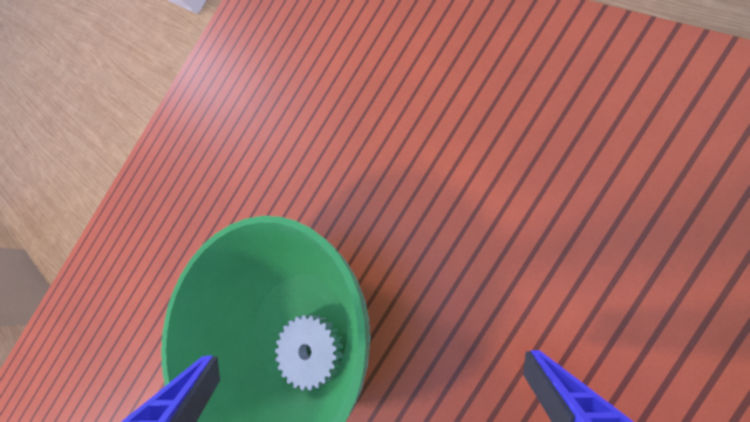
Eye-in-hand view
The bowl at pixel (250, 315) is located 0.092 m from the end effector's fingertips.
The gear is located 0.055 m from the end effector's fingertips.
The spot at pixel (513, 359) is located 0.062 m from the end effector's fingertips.
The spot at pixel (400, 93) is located 0.137 m from the end effector's fingertips.
